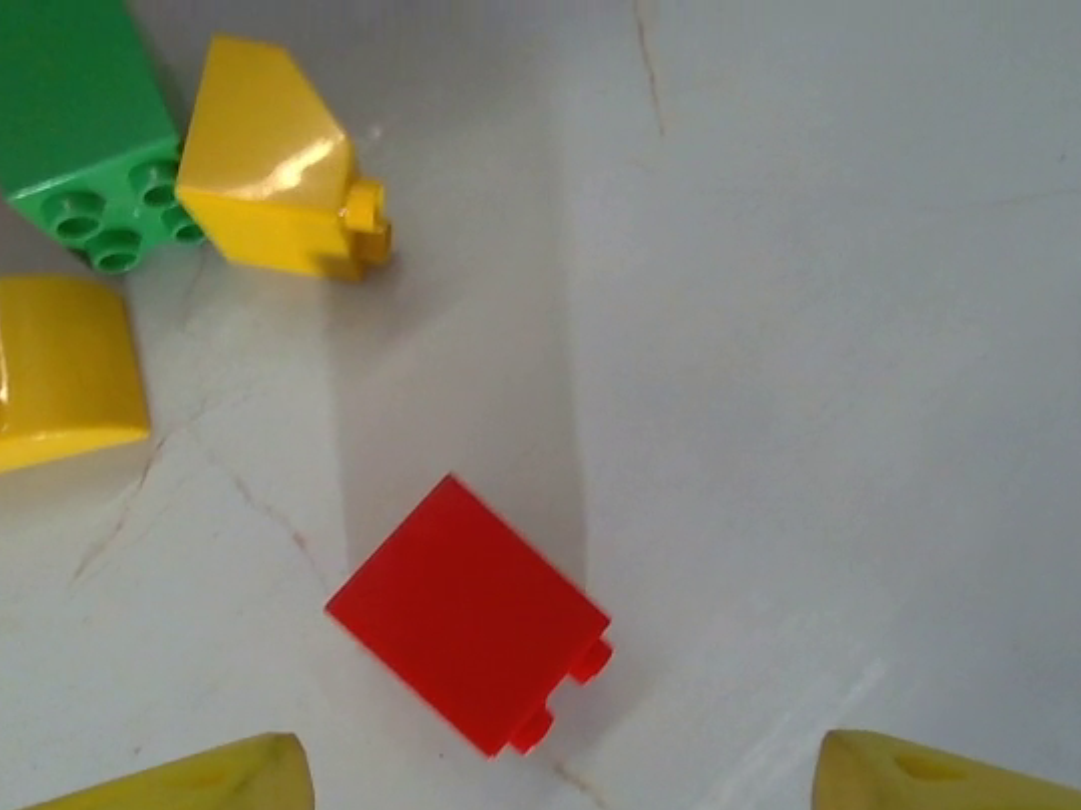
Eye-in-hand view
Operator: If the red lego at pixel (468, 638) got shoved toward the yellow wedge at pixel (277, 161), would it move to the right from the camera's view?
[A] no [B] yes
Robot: [A]
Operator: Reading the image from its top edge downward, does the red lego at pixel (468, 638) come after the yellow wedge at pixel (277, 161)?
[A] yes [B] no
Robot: [A]
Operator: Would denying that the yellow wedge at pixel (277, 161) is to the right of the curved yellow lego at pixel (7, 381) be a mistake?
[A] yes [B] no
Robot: [A]
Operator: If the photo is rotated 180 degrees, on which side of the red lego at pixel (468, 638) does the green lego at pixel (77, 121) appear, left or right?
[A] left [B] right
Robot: [B]
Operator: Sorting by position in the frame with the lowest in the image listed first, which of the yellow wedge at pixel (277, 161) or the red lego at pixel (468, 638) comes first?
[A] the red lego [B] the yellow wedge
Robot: [A]
